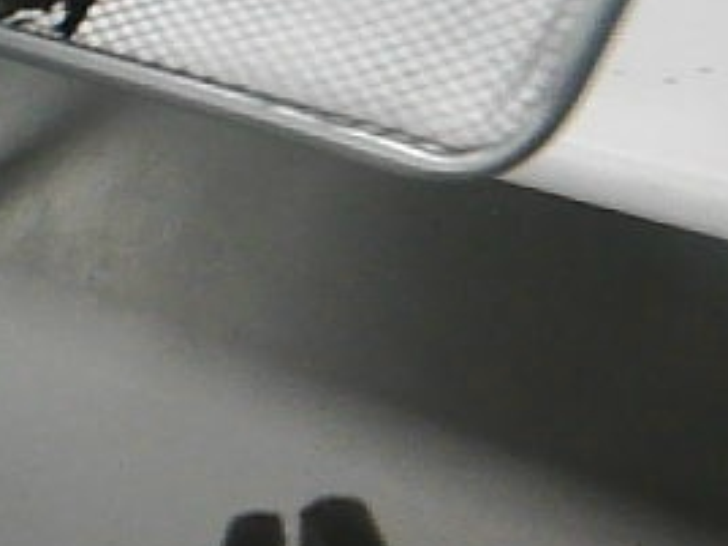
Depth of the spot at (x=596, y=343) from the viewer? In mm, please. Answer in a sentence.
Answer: It's 1065 mm away.
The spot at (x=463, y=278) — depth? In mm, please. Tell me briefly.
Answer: Close to 1118 mm.
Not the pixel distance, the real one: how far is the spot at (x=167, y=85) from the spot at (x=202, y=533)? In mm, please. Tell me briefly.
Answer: 963 mm
